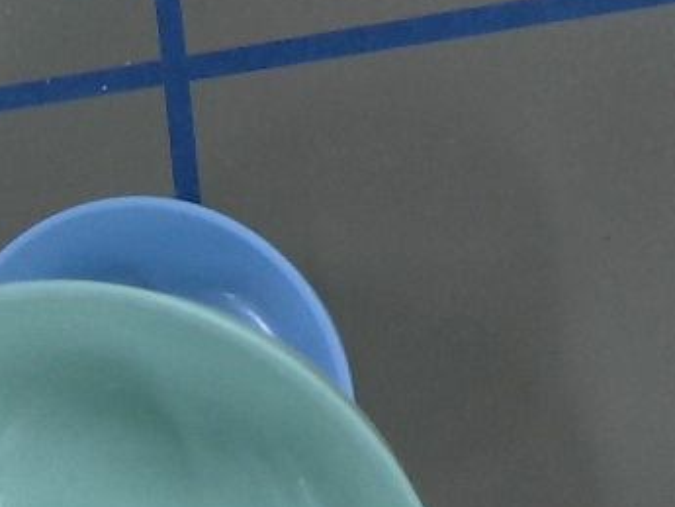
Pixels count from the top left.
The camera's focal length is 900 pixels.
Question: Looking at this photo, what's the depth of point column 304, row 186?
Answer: 32.2 centimetres

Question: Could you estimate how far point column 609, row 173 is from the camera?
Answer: 30.2 centimetres

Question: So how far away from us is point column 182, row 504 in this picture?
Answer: 20.9 centimetres

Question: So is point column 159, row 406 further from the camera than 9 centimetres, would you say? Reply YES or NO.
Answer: YES

